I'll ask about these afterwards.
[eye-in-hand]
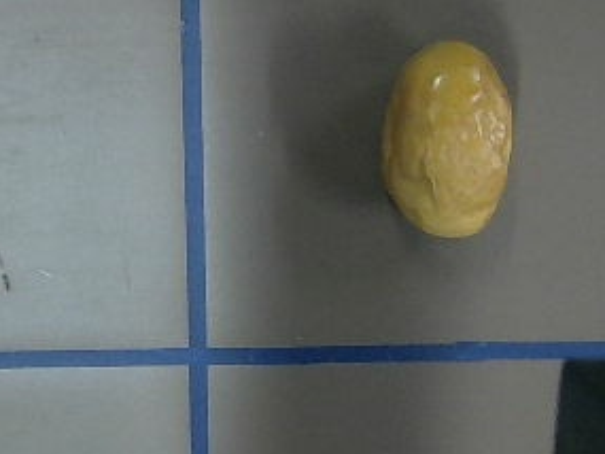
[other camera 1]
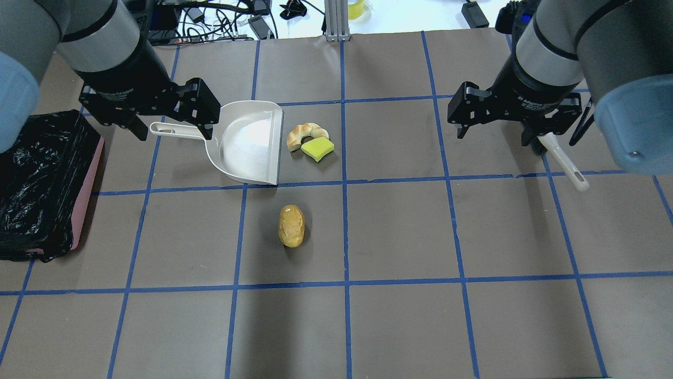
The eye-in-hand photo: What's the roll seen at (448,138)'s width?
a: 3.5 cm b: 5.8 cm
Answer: b: 5.8 cm
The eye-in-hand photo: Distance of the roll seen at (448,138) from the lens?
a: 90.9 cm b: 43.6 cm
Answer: b: 43.6 cm
